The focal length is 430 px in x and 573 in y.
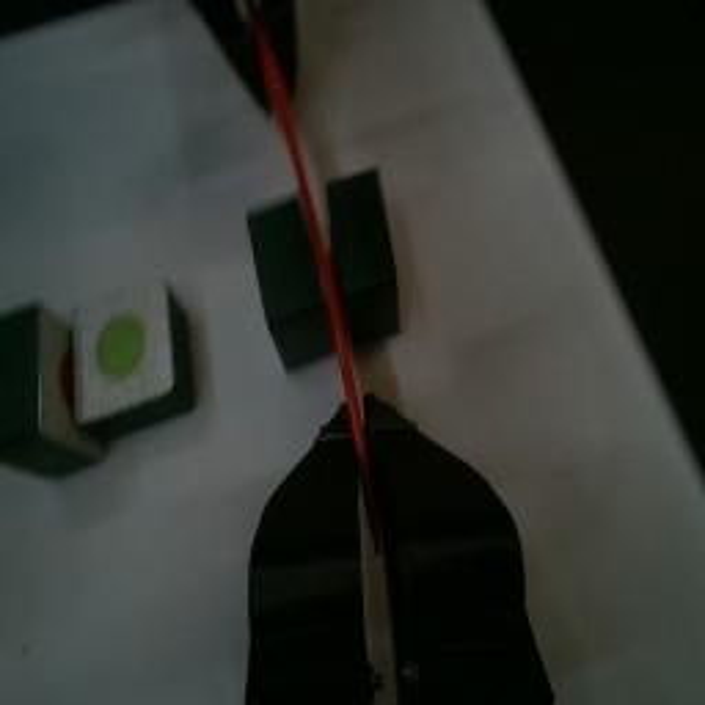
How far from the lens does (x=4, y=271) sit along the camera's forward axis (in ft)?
0.65

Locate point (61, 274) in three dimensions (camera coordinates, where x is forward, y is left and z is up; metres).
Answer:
(0.195, 0.136, 0.028)

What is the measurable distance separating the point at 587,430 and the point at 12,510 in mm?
225

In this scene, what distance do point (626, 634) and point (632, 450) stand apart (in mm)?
48

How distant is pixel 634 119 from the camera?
0.20 meters

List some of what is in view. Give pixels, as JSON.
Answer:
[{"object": "white cutting board", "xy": [166, 169]}]

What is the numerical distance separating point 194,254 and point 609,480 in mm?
184

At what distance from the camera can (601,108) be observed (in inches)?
8.06

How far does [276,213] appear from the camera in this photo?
14.9cm

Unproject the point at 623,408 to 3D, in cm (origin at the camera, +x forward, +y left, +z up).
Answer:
(16.1, -10.3, -1.6)

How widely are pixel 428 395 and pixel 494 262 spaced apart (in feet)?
0.18

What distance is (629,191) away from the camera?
190 millimetres

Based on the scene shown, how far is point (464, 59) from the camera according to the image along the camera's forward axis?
218 millimetres

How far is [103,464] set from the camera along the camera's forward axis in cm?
16.8

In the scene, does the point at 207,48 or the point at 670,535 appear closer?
the point at 670,535

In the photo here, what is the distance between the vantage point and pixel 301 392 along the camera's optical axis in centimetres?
17.1

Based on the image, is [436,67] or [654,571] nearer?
[654,571]
